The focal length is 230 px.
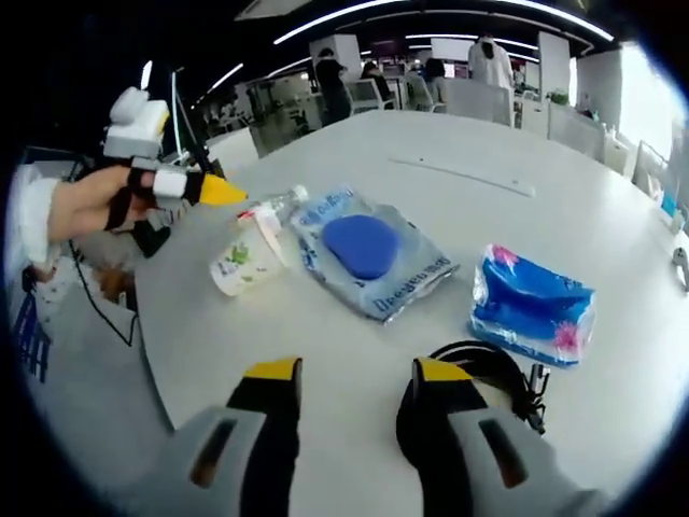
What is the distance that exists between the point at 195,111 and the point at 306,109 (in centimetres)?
263.7

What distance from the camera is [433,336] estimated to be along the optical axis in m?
0.182

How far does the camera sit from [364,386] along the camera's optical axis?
163 millimetres

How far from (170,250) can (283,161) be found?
383mm

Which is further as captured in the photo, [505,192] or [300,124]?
[300,124]

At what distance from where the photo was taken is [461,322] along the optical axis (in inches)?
7.25

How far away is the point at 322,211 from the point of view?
0.317m

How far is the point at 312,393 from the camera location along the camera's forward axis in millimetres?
164

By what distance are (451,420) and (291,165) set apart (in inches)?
23.25

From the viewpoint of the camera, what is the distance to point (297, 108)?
3.588m

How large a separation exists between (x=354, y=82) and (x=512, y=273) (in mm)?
2922

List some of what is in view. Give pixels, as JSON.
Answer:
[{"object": "coiled black cable", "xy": [497, 379]}]

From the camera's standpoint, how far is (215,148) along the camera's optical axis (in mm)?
1459

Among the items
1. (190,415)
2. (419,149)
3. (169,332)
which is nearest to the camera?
(190,415)

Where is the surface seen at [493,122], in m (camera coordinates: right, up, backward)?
(0.883, 0.882, -1.025)

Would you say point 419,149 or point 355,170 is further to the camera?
point 419,149

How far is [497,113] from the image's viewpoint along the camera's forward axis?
0.977m

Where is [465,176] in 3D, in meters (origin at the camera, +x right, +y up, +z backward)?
(0.205, 0.157, -0.359)
